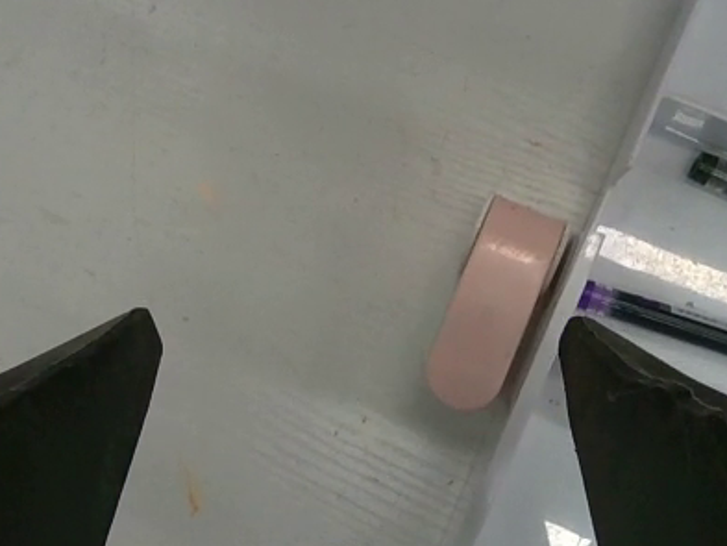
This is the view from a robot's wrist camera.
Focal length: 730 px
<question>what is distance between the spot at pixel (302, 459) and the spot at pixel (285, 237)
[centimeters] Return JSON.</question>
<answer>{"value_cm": 7.5}</answer>
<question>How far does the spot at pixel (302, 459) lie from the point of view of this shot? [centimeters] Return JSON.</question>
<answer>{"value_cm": 24.6}</answer>
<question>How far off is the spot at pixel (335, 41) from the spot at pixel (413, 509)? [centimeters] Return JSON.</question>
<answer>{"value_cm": 15.9}</answer>
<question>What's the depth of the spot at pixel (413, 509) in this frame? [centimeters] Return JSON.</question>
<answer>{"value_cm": 24.0}</answer>
